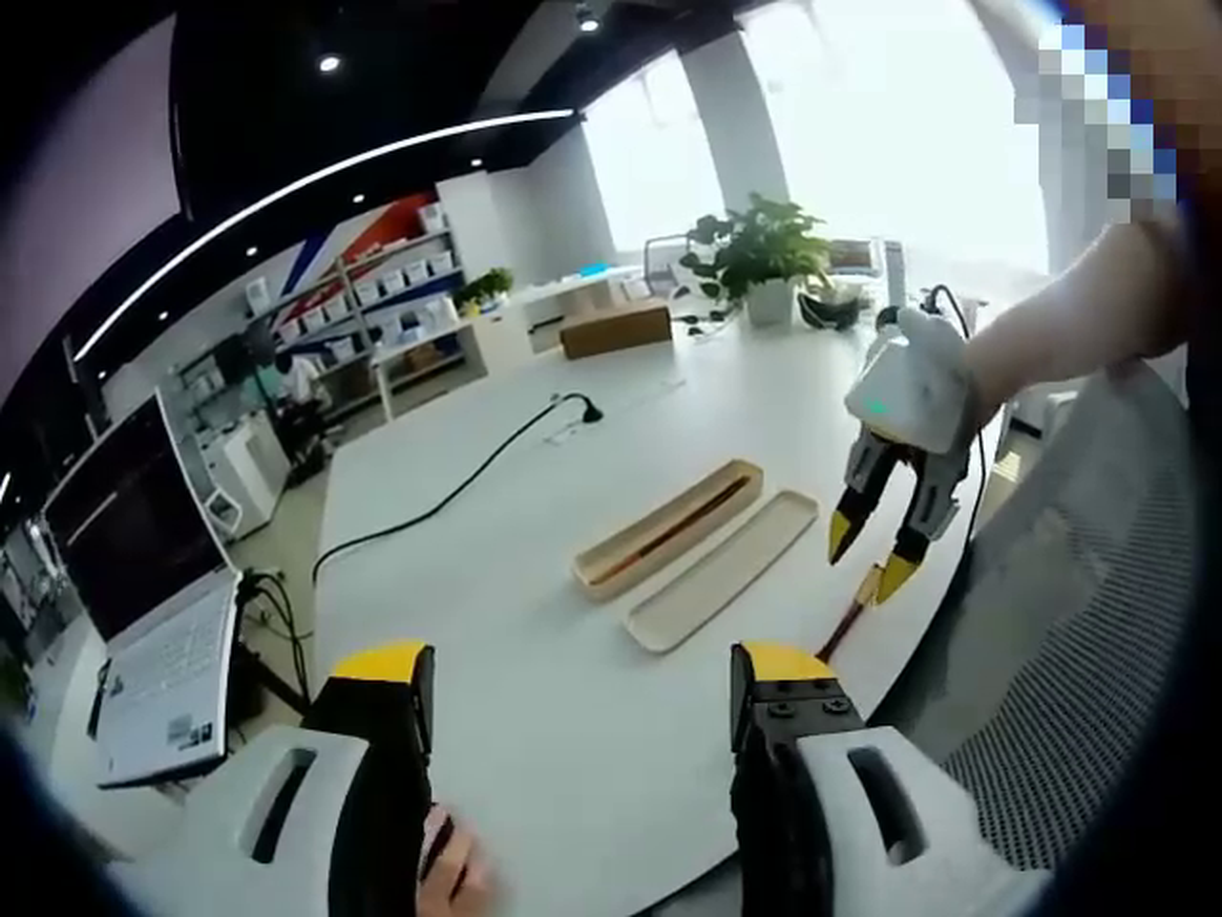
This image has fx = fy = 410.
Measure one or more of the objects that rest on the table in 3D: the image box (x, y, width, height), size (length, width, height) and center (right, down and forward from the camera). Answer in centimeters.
- open wooden box: [573, 458, 191, 144]; [22.2, 5.9, 1.7]; [7.0, 8.2, 40.7] cm

